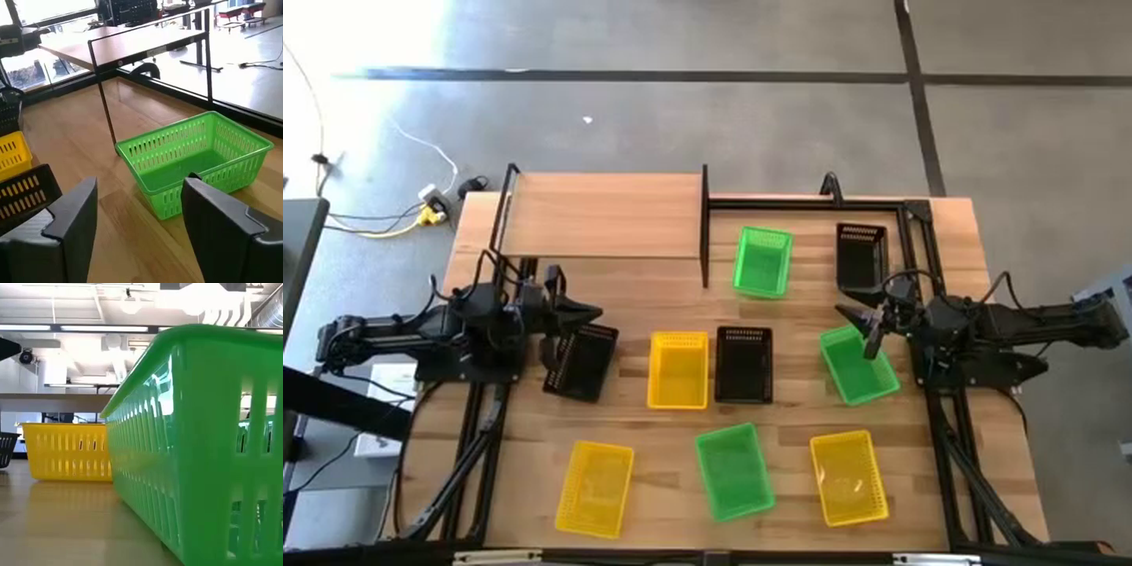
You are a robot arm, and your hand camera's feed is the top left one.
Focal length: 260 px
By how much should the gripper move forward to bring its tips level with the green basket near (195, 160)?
243 millimeters in the pointing direction.
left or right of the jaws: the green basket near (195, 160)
Pretty sure it's right.
